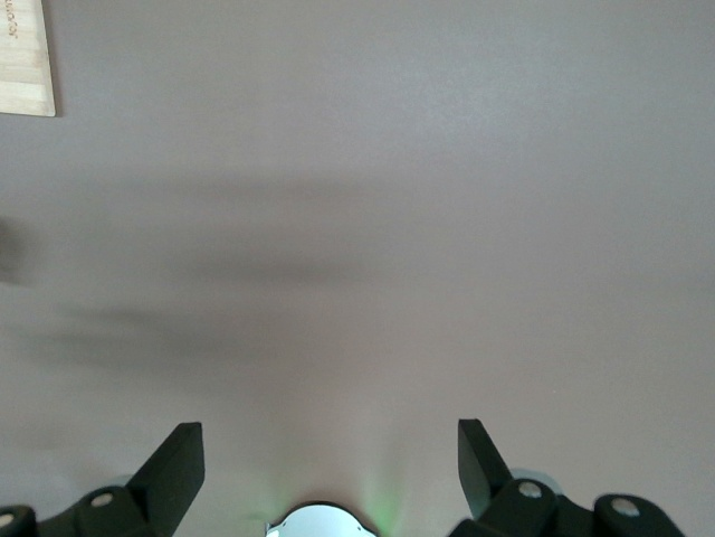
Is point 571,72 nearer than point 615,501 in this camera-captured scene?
No

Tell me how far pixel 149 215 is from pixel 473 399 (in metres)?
0.53

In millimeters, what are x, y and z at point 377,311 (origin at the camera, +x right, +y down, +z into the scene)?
(23, 57, 604)

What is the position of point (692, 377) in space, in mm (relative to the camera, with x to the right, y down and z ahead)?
(480, 155, 620)

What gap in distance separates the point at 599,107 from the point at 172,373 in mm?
680

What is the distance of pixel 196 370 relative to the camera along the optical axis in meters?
0.64

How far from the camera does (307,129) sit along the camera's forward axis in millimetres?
534

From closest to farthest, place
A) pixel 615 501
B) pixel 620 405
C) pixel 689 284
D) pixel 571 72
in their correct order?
pixel 615 501 → pixel 571 72 → pixel 689 284 → pixel 620 405

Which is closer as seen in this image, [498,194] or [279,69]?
[279,69]

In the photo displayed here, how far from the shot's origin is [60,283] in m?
0.61

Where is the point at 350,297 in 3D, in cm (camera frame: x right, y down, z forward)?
(-1.4, 3.7, 59.9)

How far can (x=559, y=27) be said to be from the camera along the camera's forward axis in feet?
1.61

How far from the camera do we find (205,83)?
52.2 cm

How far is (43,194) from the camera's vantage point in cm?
56.8

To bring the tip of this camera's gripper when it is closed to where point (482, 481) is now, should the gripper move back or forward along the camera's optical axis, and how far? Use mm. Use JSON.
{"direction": "back", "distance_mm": 46}

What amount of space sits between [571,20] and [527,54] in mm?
57

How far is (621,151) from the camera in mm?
530

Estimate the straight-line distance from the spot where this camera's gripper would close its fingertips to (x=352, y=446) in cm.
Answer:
55.5

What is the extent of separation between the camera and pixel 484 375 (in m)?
0.63

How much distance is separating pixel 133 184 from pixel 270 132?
19.6cm

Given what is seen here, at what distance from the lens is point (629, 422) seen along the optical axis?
2.118 feet

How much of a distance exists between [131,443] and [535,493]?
0.75 metres

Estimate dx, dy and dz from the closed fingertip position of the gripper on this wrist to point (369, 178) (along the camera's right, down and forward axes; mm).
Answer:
(22, -176, 386)

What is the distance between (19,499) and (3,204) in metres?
0.51

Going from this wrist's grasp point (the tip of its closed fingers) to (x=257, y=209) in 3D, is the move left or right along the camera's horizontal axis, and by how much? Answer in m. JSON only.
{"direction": "left", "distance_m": 0.124}

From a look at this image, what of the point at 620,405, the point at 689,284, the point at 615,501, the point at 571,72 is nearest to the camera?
the point at 615,501

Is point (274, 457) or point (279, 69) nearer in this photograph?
point (279, 69)
